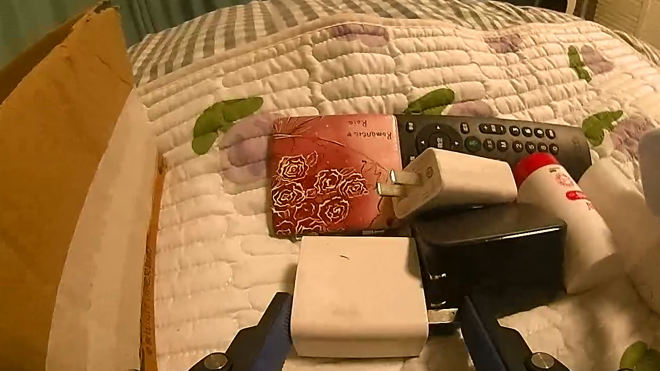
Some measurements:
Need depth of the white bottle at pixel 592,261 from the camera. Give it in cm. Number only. 11.6
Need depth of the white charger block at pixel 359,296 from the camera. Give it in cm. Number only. 11.2
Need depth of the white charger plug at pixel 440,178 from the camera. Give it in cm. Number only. 12.7
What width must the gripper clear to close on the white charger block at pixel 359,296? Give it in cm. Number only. 4.8
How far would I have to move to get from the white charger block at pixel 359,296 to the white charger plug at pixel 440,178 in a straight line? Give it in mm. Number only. 57
